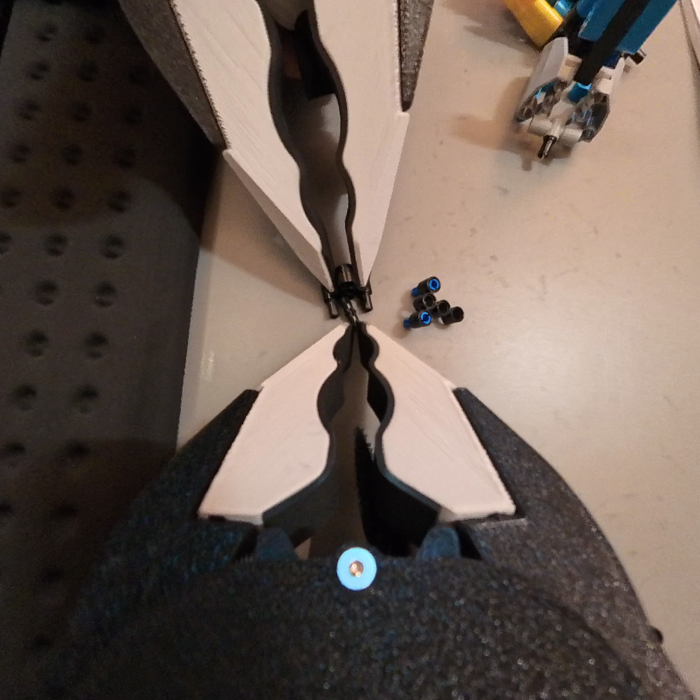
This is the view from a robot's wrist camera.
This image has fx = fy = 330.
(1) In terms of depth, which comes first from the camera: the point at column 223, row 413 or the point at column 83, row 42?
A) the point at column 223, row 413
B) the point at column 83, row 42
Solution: A
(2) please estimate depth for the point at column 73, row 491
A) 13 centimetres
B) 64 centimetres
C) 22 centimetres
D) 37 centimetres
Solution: A
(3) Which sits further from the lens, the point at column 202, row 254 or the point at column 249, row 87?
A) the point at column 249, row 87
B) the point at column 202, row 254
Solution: B
